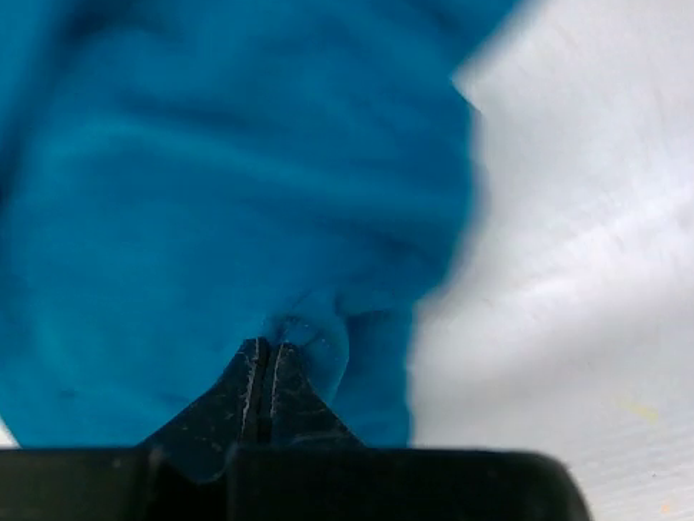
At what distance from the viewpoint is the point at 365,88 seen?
0.169 meters

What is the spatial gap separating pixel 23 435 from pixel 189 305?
0.129m

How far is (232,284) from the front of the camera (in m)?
0.189

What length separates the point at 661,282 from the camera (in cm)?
18.5

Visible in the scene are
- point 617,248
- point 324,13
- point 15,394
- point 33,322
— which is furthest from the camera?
point 15,394

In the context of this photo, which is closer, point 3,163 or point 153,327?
point 3,163

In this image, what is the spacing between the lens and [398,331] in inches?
7.86

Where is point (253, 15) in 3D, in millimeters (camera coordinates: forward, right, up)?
(162, -27, 70)

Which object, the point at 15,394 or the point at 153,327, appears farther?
the point at 15,394

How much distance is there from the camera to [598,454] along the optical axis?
8.02 inches

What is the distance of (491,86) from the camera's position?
0.178 m

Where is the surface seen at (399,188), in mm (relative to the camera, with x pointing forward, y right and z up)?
(168, 15, 21)

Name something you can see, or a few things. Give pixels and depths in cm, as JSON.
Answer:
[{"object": "cloth", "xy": [202, 159], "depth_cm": 16.3}]

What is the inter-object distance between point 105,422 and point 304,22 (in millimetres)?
168

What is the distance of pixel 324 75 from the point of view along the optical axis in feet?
0.548

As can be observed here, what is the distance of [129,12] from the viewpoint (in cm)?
16.3

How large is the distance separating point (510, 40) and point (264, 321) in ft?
0.379

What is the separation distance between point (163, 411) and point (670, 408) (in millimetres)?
178
